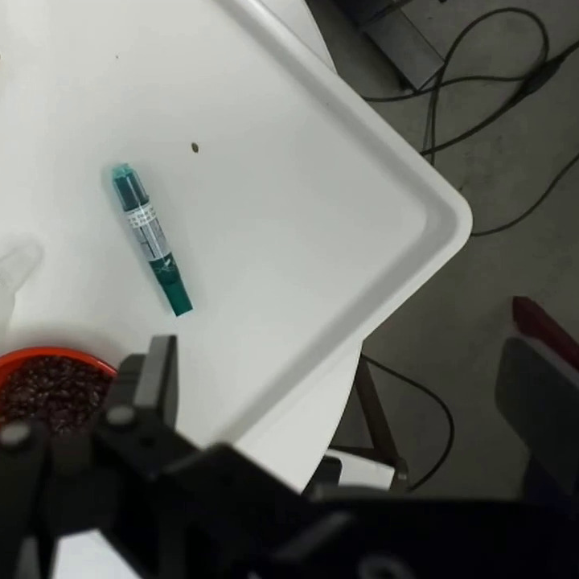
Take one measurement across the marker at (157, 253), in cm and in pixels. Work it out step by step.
True span: about 12.8 cm
Endpoints: (119, 166), (184, 312)
Span in pixels = sqrt((184 - 119)^2 + (312 - 166)^2) = 160 px
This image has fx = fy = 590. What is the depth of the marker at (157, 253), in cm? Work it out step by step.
Depth = focal length * true span / span in pixels = 590 * 12.8 / 160 = 47.2 cm
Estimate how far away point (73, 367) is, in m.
0.50
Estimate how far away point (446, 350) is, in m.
1.38
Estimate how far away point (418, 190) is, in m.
0.47
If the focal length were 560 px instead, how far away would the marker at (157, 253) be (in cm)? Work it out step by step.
Depth = focal length * true span / span in pixels = 560 * 12.8 / 160 = 44.8 cm
